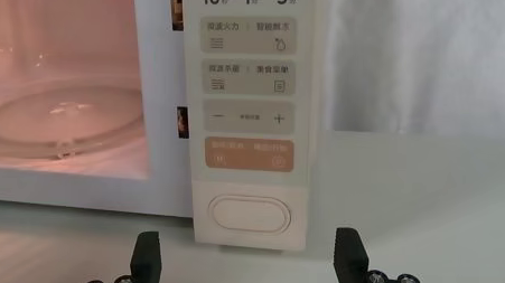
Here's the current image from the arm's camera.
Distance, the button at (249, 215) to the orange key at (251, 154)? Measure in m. 0.047
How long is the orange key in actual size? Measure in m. 0.058
